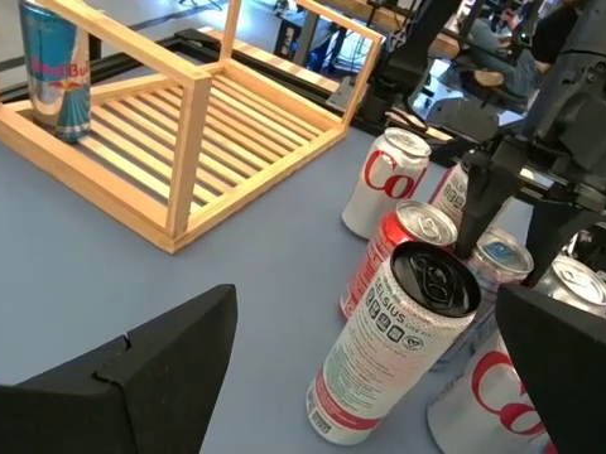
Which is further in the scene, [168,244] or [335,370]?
[168,244]

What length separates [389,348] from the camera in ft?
0.71

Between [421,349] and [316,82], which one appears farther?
[316,82]

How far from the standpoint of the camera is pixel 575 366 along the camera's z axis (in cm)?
7.4

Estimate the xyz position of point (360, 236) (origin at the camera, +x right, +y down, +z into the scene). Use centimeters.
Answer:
(6.7, 1.1, 46.8)

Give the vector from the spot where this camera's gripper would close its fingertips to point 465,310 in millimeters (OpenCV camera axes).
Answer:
(66, 23, 95)

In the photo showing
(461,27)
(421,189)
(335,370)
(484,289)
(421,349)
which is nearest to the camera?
(421,349)

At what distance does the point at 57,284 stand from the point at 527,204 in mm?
692

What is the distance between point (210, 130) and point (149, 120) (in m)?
0.07

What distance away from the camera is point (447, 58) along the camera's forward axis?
186.6 centimetres

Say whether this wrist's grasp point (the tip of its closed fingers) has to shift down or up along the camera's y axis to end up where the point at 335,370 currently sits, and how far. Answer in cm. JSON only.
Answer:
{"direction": "down", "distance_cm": 7.1}

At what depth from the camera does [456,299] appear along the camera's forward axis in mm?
208

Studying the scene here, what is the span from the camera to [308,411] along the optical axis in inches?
11.41

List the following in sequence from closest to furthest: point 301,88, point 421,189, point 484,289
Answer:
point 484,289, point 421,189, point 301,88

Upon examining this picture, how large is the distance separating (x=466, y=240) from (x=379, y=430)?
0.514 ft

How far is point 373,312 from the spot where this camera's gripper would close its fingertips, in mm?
116

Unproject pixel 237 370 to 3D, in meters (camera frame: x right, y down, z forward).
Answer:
(-0.047, 0.105, 0.302)

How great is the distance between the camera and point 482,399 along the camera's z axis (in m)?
0.27

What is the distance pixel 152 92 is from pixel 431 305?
48.5 cm

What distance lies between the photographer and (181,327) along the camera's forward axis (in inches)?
3.13

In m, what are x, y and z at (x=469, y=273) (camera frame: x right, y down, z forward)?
(0.095, 0.026, 0.227)

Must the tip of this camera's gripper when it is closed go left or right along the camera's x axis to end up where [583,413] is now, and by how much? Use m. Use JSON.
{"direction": "right", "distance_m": 0.035}

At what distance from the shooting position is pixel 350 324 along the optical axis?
0.800 feet

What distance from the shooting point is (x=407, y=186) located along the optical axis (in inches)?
16.71

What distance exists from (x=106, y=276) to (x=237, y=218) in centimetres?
14.1

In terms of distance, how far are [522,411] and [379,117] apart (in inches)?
20.74
